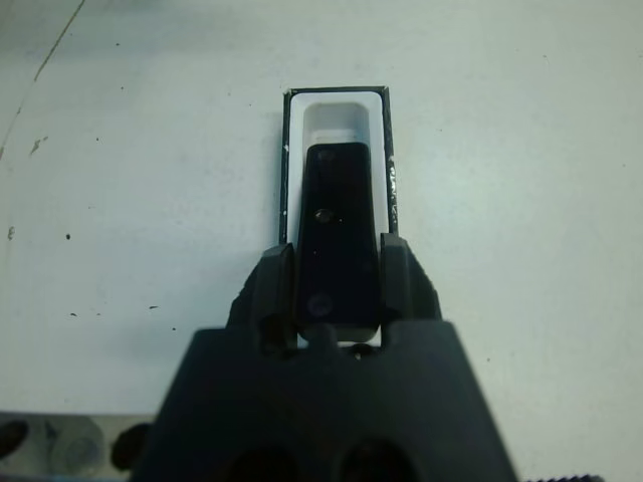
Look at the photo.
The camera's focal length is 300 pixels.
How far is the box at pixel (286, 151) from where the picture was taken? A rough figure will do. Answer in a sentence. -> The box at pixel (286, 151) sits 0.14 m from the camera.
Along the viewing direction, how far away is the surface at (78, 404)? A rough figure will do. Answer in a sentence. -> From the lens, the surface at (78, 404) is about 0.13 m away.
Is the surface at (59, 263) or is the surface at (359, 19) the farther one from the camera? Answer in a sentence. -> Comparing how far the surface at (59, 263) and the surface at (359, 19) are from the camera, the farther is the surface at (359, 19).
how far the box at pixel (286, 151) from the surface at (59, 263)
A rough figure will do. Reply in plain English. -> Straight-line distance, the box at pixel (286, 151) to the surface at (59, 263): 0.12 m.
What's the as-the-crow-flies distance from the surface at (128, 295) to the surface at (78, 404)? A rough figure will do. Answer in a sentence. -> Measured in 3D, the distance from the surface at (128, 295) to the surface at (78, 404) is 0.05 m.
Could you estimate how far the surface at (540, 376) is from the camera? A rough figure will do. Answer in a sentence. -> The distance between the lens and the surface at (540, 376) is 0.14 m.
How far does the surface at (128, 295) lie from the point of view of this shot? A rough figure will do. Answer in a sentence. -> The distance between the lens and the surface at (128, 295) is 0.14 m.
